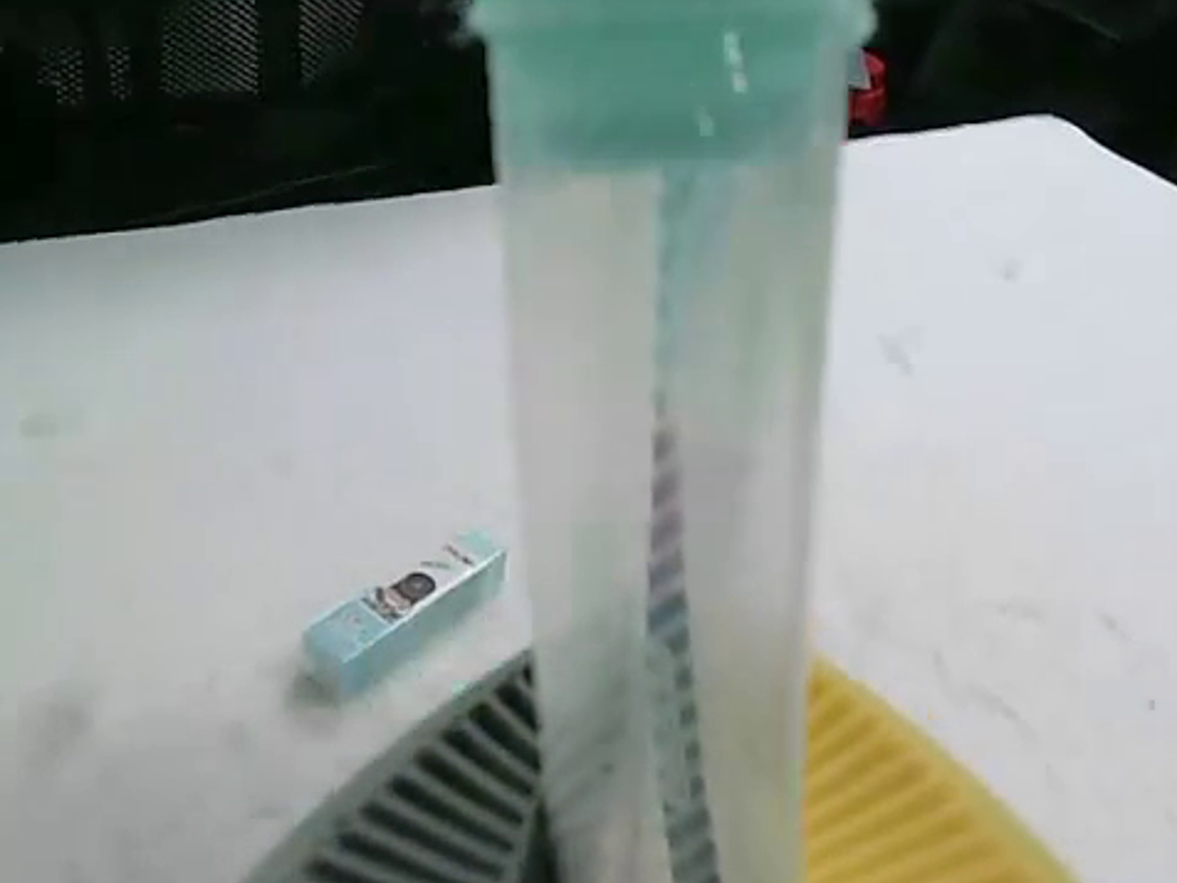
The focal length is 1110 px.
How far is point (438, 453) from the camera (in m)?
0.376
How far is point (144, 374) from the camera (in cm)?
39.3
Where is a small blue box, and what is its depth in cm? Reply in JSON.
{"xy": [379, 627], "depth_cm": 29.7}
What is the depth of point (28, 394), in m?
0.377
